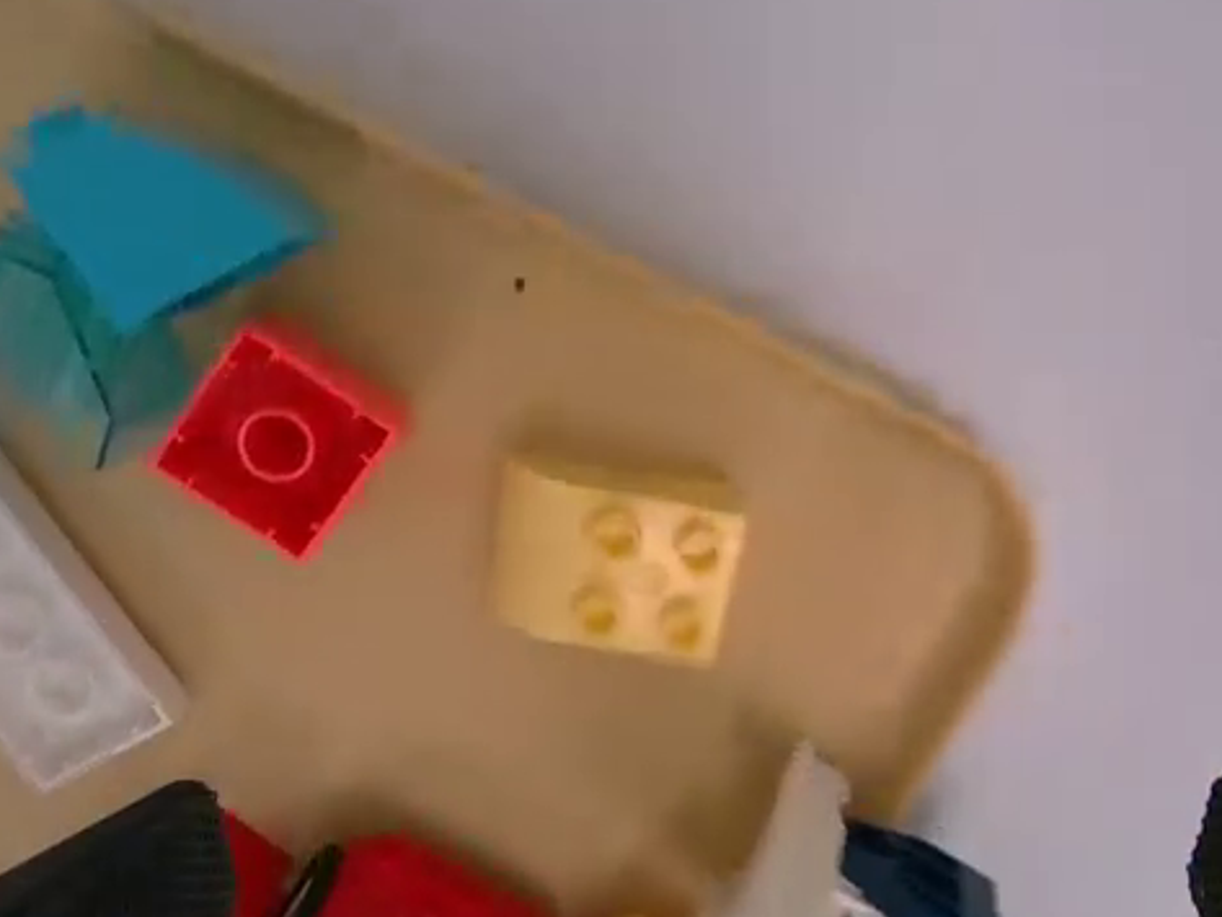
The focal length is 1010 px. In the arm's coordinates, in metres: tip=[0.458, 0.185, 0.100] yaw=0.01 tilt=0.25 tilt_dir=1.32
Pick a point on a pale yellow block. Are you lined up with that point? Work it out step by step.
Pale yellow block: pixel (618, 564)
Where the gripper would land: (679, 531)
Gap right in the image ≈ -0.012 m
Gap up in the image ≈ -0.007 m
Image right, in the arm's axes = (cos(yaw), sin(yaw)) = (cos(0.01), sin(0.01)) = (1.000, 0.010)
Image up, in the arm's axes = (-sin(yaw), cos(yaw)) = (-0.010, 1.000)
Move = gap right · image right + gap up · image up = -0.012 · (1.000, 0.010) + (-0.007) · (-0.010, 1.000) = (-0.012, -0.007) m
New position = tip + move = (0.458, 0.185) + (-0.012, -0.007) = (0.446, 0.178) m
Length of the move = √((-0.012)² + (-0.007)²) = 0.014 m
Lined up (within 0.02 m)? 0.014 < 0.02, so yes
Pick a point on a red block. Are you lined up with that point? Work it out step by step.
Red block: pixel (282, 440)
Where the gripper would land: (679, 531)
Gap right in the image ≈ -0.073 m
Gap up in the image ≈ 0.021 m
Image right, in the arm's axes = (cos(yaw), sin(yaw)) = (cos(0.01), sin(0.01)) = (1.000, 0.010)
Image up, in the arm's axes = (-sin(yaw), cos(yaw)) = (-0.010, 1.000)
Move = gap right · image right + gap up · image up = -0.073 · (1.000, 0.010) + 0.021 · (-0.010, 1.000) = (-0.073, 0.020) m
New position = tip + move = (0.458, 0.185) + (-0.073, 0.020) = (0.385, 0.205) m
Length of the move = √((-0.073)² + 0.020²) = 0.076 m
Lined up (within 0.02 m)? 0.076 ≥ 0.02, so no
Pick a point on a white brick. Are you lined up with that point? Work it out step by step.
White brick: pixel (6, 587)
Where the gripper would land: (679, 531)
Gap right in the image ≈ -0.133 m
Gap up in the image ≈ -0.010 m
Image right, in the arm's axes = (cos(yaw), sin(yaw)) = (cos(0.01), sin(0.01)) = (1.000, 0.010)
Image up, in the arm's axes = (-sin(yaw), cos(yaw)) = (-0.010, 1.000)
Move = gap right · image right + gap up · image up = -0.133 · (1.000, 0.010) + (-0.010) · (-0.010, 1.000) = (-0.133, -0.011) m
New position = tip + move = (0.458, 0.185) + (-0.133, -0.011) = (0.325, 0.174) m
Length of the move = √((-0.133)² + (-0.011)²) = 0.133 m
Lined up (within 0.02 m)? 0.133 ≥ 0.02, so no
